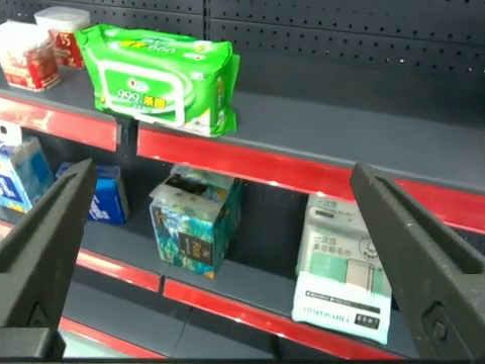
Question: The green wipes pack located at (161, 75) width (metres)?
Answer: Around 0.11 m

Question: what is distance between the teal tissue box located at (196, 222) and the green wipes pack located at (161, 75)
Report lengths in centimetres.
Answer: Around 30 cm

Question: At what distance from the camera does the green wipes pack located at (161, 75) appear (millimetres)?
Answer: Around 379 mm

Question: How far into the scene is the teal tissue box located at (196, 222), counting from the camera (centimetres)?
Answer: Around 61 cm

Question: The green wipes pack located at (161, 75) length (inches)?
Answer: Around 7 in

